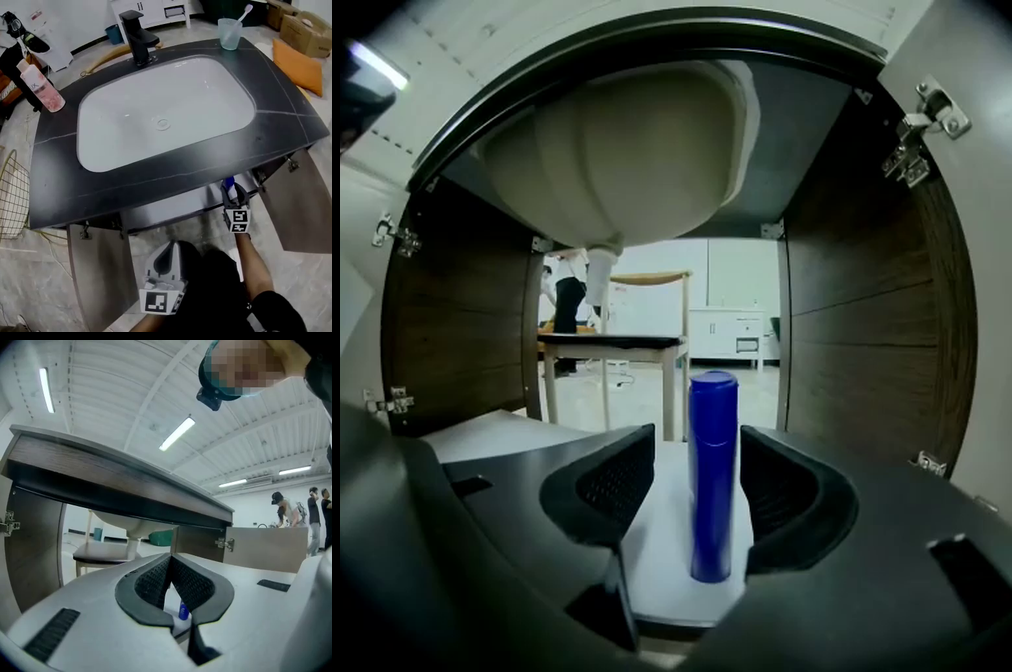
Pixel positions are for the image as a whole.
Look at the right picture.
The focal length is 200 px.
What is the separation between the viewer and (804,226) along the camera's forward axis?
1.009 feet

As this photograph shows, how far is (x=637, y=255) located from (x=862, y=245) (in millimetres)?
3326

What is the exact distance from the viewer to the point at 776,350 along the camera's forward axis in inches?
102.08

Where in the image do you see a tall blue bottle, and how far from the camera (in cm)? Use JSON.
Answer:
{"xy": [711, 474], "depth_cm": 8.3}

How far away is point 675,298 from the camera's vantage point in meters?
3.023

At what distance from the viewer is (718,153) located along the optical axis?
22.4 cm

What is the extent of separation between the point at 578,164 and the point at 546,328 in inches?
142.52

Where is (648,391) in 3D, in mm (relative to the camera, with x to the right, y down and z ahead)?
(-197, 400, 1397)

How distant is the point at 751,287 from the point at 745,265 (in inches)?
14.60

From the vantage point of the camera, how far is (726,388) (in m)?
0.084

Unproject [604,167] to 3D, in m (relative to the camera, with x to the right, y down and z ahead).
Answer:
(-0.096, -0.211, 0.199)

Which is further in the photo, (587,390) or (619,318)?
(619,318)

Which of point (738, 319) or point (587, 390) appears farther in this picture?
point (738, 319)

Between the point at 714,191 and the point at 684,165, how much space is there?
0.288 feet

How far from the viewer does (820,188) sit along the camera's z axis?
0.225 metres

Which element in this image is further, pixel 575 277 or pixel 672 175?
pixel 575 277

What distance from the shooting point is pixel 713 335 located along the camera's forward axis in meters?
2.366

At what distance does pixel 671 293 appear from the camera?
9.955 ft
